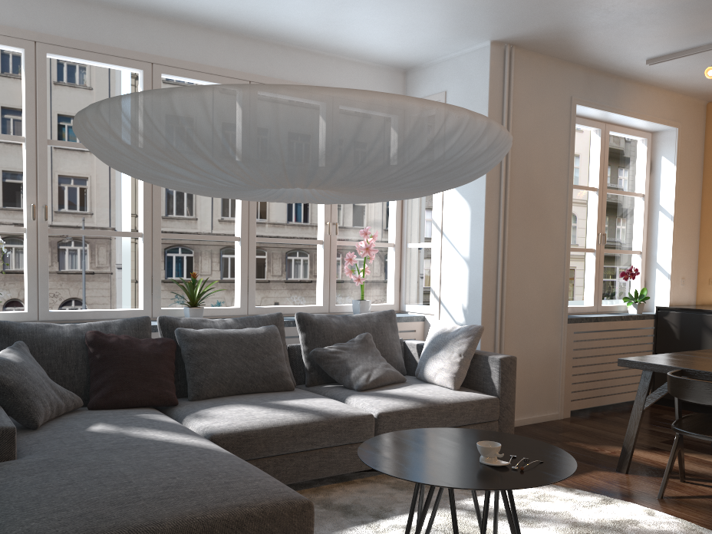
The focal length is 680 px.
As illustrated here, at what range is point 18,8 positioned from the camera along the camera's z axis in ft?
13.2

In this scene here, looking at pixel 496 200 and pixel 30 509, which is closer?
pixel 30 509

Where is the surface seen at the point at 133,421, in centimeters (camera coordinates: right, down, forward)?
(-106, 73, 319)

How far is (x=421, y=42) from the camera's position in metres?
4.93

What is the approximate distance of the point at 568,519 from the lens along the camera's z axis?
3176mm

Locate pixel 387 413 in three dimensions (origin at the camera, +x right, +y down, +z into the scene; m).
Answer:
(0.18, 0.80, 3.69)

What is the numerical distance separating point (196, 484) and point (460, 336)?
240 centimetres

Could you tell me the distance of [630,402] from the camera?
6.12 meters

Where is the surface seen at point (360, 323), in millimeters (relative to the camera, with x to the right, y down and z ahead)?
(29, 390, 4660)

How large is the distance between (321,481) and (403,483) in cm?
45

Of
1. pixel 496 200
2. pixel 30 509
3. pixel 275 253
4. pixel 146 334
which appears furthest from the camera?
pixel 275 253

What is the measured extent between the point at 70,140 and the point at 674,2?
56.7m

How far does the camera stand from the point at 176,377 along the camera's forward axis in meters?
3.84

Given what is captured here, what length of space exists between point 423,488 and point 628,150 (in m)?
53.0

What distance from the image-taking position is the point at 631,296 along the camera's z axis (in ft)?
20.3

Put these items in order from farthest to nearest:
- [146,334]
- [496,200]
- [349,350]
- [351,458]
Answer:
[496,200] → [349,350] → [146,334] → [351,458]

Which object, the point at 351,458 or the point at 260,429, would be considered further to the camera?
the point at 351,458

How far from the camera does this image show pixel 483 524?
2.44 meters

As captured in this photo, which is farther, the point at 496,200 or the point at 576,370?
the point at 576,370

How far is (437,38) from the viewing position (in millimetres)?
4836

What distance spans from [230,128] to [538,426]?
160 inches

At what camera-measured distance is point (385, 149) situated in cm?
186

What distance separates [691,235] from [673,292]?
0.59 meters
